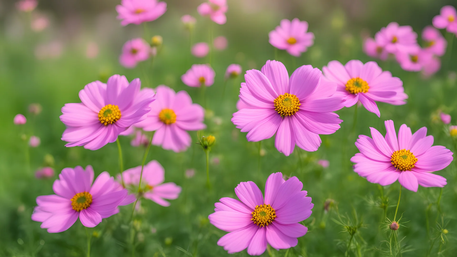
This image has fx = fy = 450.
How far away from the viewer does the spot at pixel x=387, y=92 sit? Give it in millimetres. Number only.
318
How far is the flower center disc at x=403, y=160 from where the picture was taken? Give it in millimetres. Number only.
286
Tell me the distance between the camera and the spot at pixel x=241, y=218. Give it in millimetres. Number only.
280
